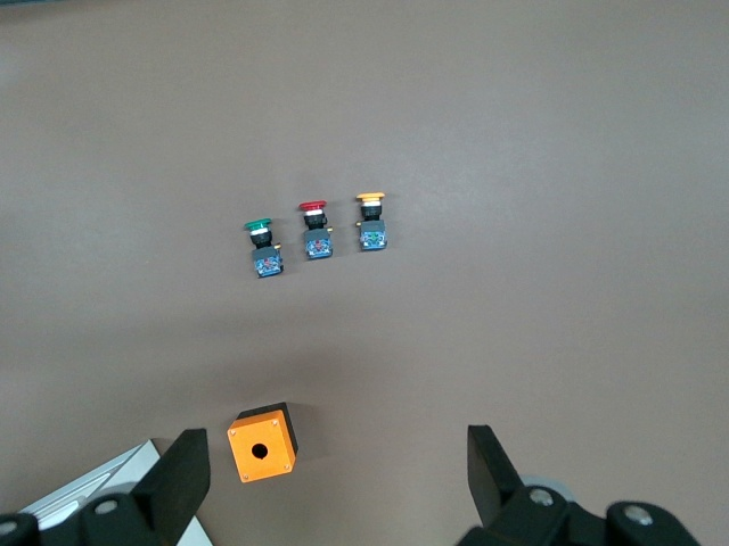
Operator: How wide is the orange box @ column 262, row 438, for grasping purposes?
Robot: Approximately 8.7 centimetres.
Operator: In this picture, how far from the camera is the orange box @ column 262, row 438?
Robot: Approximately 60.2 centimetres.
